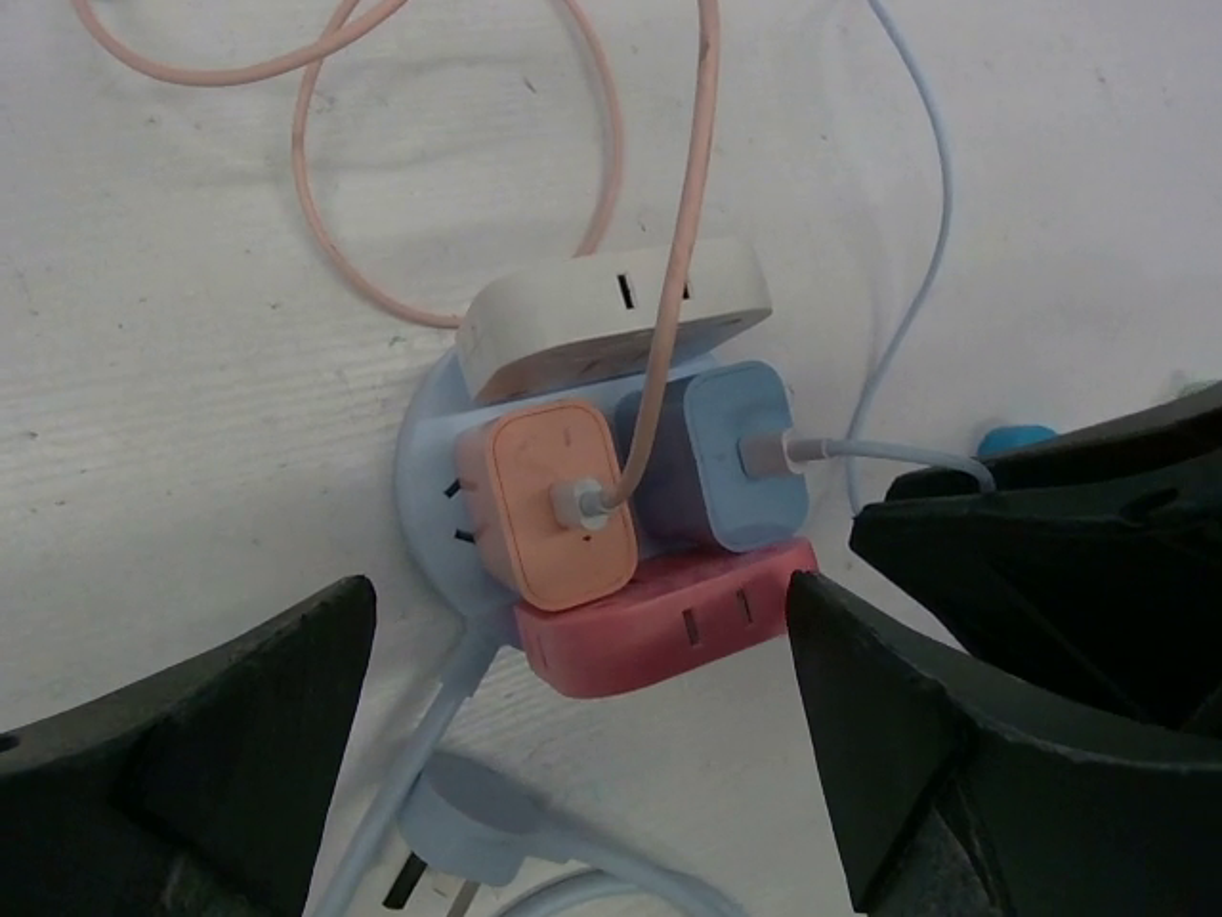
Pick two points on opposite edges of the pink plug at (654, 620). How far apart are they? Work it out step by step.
Actual size ≈ 6.6 cm
Endpoints: (531, 663), (816, 564)
Size in pixels = √((816 - 531)² + (663 - 564)²) = 302 px
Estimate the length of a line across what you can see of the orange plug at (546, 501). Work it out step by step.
Actual size ≈ 4.1 cm
Endpoints: (524, 410), (572, 607)
Size in pixels = √((572 - 524)² + (607 - 410)²) = 203 px
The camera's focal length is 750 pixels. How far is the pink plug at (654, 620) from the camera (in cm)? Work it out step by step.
Depth = focal length × actual size / size in pixels = 750 × 6.6 / 302 = 16.4 cm
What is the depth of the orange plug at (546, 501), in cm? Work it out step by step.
Depth = focal length × actual size / size in pixels = 750 × 4.1 / 203 = 15.1 cm
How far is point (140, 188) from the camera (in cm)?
18.6
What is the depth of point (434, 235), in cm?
21.2
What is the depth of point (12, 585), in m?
0.176
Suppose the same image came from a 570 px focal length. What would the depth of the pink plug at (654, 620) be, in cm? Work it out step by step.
Depth = focal length × actual size / size in pixels = 570 × 6.6 / 302 = 12.5 cm
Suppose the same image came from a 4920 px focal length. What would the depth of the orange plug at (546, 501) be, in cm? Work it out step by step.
Depth = focal length × actual size / size in pixels = 4920 × 4.1 / 203 = 99.4 cm
